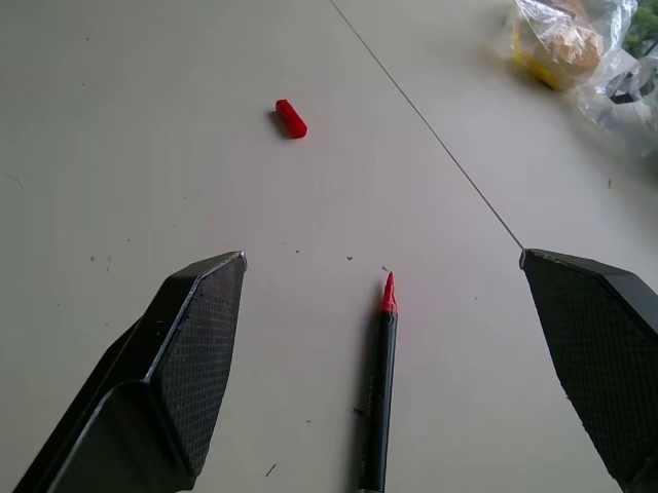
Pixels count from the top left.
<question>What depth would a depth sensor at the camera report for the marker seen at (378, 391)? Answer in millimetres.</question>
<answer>199 millimetres.</answer>
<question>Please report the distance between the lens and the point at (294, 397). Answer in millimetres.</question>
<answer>191 millimetres.</answer>
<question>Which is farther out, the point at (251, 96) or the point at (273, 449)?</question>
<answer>The point at (251, 96).</answer>
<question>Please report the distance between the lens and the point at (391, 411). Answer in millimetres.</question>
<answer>198 millimetres.</answer>
